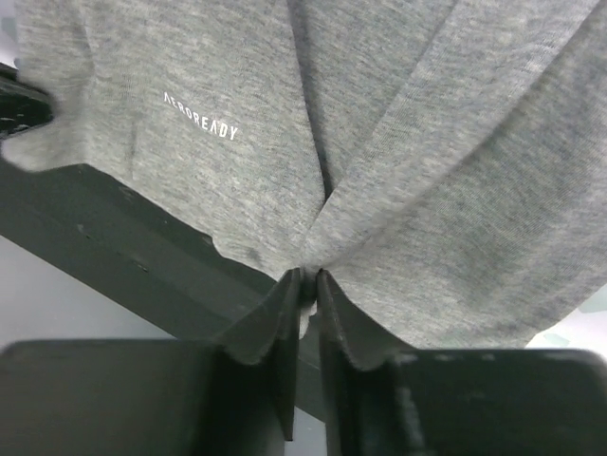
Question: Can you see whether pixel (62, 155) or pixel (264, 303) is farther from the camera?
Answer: pixel (62, 155)

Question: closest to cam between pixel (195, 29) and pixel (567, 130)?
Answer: pixel (567, 130)

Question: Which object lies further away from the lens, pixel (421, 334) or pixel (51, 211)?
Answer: pixel (51, 211)

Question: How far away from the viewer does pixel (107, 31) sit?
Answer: 14.2 cm

